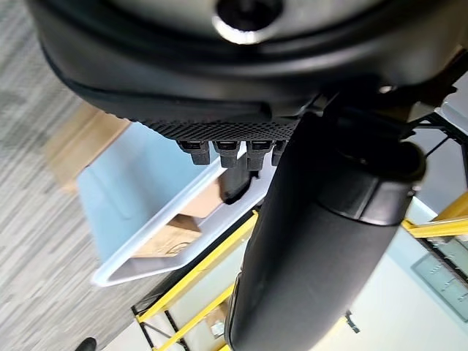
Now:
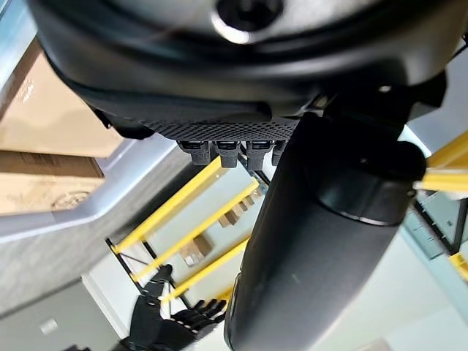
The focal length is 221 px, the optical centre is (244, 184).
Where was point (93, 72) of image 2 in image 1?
on the gripper
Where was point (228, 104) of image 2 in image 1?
on the gripper
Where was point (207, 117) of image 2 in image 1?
on the gripper
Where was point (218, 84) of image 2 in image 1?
on the gripper
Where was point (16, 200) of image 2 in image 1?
[156, 246]
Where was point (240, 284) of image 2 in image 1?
on the gripper
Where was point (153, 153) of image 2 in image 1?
[235, 214]
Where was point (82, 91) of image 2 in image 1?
on the gripper
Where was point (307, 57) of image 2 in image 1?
on the gripper
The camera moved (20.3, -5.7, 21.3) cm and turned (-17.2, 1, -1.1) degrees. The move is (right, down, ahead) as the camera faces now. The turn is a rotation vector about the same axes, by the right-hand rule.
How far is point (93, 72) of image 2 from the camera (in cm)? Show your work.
Same point in image 1: it moves with the camera, so can't triangulate
Depth ~ 5.0 cm
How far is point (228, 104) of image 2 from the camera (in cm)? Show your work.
Same point in image 1: it moves with the camera, so can't triangulate
Depth ~ 5.4 cm
